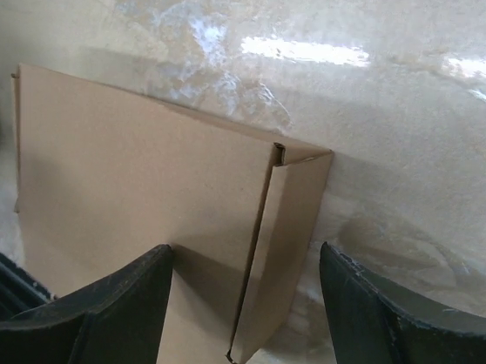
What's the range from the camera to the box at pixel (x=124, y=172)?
0.16 metres

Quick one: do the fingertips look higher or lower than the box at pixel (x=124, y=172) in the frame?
lower

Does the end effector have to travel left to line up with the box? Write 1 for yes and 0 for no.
1

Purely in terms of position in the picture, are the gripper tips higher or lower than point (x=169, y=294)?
higher

